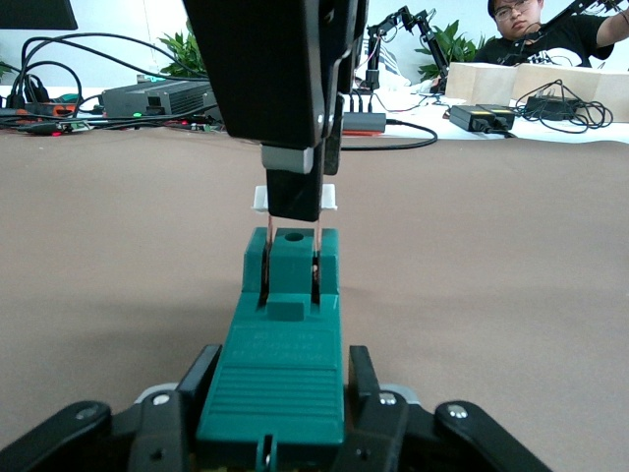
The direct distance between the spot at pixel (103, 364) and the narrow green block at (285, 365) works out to 9.6 cm.
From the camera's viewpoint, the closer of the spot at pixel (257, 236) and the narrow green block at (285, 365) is the narrow green block at (285, 365).
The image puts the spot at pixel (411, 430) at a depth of 10.7 cm.
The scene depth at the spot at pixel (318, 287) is 16.4 cm.
